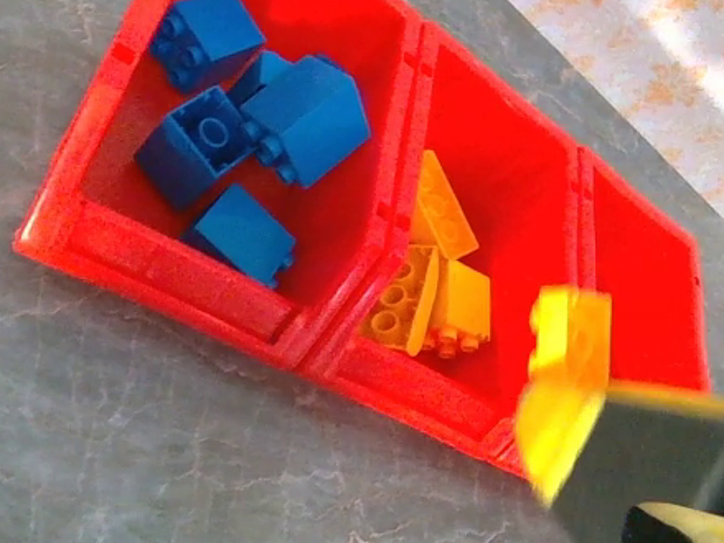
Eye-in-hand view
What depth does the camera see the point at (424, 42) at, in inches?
roughly 12.6 in
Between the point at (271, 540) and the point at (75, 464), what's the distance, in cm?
roughly 9.0 cm
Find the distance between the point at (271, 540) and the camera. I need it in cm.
roughly 26.9 cm
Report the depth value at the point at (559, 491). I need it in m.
roughly 0.185 m
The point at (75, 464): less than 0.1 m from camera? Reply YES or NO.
NO
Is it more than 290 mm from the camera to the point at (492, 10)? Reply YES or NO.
YES
